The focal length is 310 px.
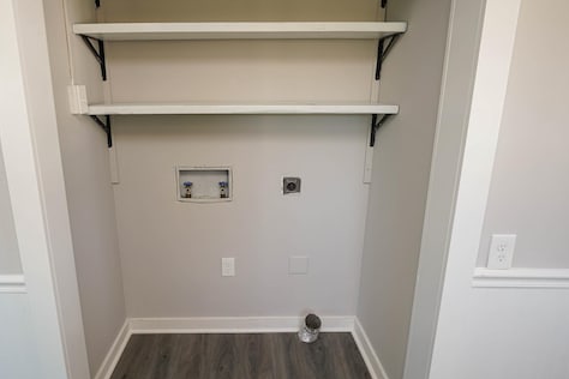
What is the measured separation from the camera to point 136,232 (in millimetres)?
1724

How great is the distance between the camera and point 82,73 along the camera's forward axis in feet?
4.11

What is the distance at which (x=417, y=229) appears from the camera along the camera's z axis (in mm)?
1326

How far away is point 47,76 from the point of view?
856 mm

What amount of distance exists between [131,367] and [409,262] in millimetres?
1550

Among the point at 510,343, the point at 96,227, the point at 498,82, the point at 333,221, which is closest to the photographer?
the point at 498,82

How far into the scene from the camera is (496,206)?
1.04 metres

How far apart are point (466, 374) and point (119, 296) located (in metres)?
1.70

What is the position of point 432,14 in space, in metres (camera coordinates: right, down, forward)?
(0.53, -0.64, 1.18)

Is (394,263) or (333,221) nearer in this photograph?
(394,263)

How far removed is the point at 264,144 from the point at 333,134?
376 millimetres

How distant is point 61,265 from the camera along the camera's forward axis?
96 centimetres

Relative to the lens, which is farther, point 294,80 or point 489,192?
point 294,80

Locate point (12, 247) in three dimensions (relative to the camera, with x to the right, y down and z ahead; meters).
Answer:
(-0.88, 0.19, 0.91)

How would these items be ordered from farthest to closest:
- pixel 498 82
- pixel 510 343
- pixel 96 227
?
pixel 96 227 > pixel 510 343 > pixel 498 82

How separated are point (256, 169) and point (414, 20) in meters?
0.99

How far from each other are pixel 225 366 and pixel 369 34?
1.85 meters

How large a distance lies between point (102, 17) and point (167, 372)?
1869mm

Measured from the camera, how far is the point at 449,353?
45.6 inches

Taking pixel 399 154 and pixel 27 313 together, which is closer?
pixel 27 313

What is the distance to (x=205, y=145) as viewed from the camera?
5.41ft

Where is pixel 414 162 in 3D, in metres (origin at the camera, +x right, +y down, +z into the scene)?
(0.52, -0.11, 1.35)

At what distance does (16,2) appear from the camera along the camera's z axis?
721 millimetres
